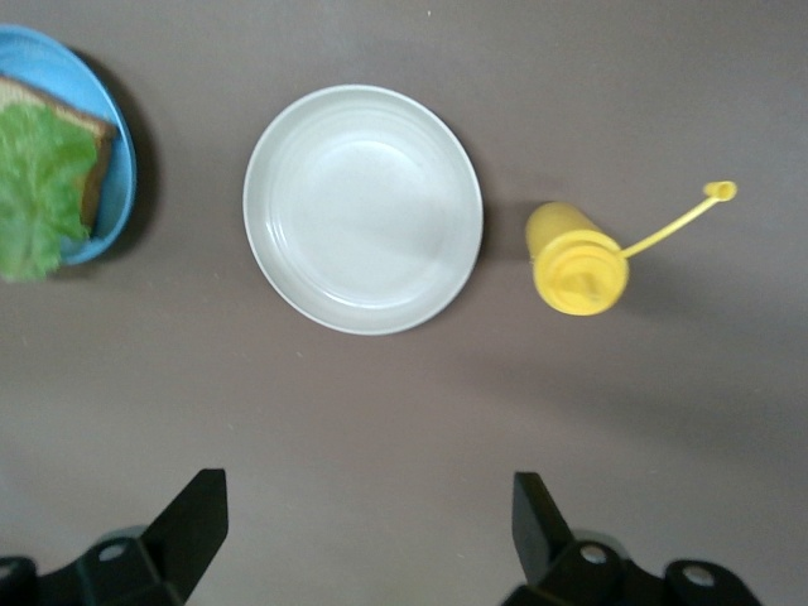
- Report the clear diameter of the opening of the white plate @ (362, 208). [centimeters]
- about 19.0 centimetres
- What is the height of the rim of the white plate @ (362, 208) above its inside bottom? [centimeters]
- about 1.7 centimetres
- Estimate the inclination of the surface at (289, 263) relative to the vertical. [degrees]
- about 71 deg
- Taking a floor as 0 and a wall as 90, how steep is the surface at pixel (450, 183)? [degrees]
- about 27 deg
